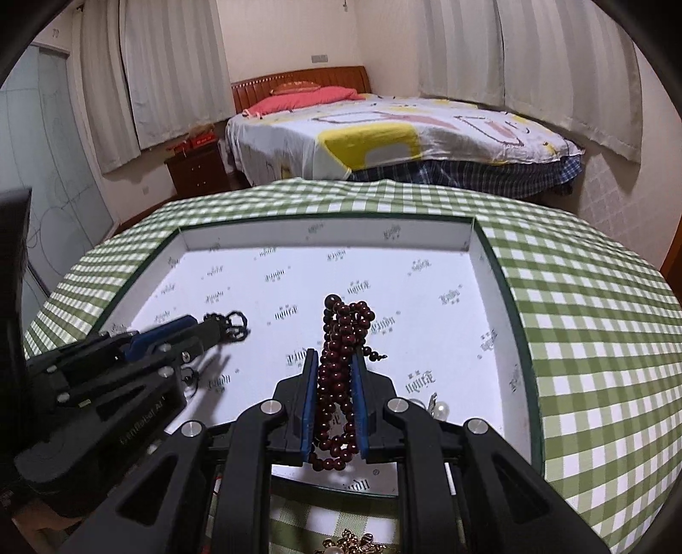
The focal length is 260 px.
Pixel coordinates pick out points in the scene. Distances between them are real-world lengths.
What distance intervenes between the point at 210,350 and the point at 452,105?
1.686 meters

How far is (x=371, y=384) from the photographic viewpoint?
8.9cm

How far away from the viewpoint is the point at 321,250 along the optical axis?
0.251m

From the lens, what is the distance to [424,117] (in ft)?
1.963

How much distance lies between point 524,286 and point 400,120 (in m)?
0.519

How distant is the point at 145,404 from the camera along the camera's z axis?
0.068 metres

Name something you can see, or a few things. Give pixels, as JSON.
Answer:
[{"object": "gold-coloured ornament", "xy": [354, 543]}, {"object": "checked tablecloth", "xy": [597, 341]}, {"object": "dark red bead bracelet", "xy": [341, 341]}]

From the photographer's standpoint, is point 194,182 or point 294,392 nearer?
point 294,392

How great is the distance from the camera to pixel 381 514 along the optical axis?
0.092 metres

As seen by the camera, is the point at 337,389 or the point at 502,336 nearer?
the point at 337,389

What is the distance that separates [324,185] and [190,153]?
186.5 centimetres

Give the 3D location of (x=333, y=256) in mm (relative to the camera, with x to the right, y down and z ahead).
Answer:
(1, -33, 241)

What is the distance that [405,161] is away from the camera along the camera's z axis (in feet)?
1.567

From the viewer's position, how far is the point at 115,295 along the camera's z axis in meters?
0.194

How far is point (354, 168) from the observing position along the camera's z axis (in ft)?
1.488

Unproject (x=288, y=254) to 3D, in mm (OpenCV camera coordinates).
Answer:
(-42, -37, 253)

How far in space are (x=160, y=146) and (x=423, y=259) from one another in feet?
8.272

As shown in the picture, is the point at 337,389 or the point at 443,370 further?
the point at 443,370
